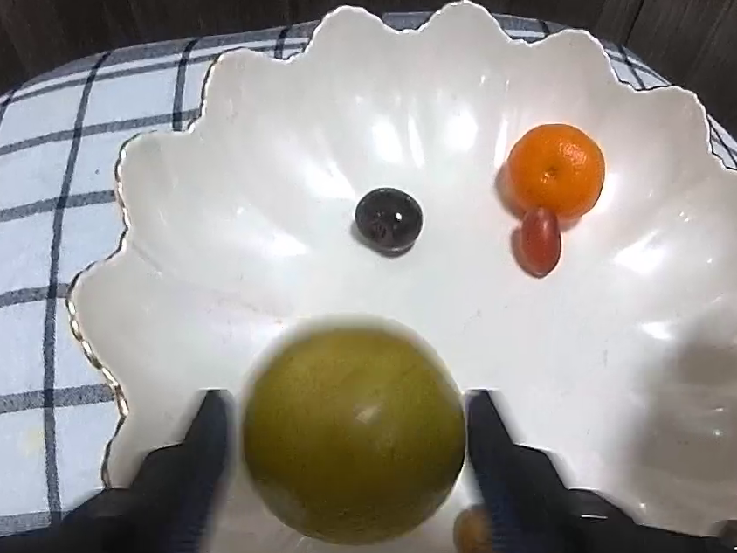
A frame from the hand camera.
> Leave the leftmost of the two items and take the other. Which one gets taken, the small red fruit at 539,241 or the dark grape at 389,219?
the small red fruit
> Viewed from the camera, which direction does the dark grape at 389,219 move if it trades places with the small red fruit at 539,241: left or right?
right
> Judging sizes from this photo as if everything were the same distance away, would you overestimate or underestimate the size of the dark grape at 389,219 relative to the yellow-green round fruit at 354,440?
underestimate
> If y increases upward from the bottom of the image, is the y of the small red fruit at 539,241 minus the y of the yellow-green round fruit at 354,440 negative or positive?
positive
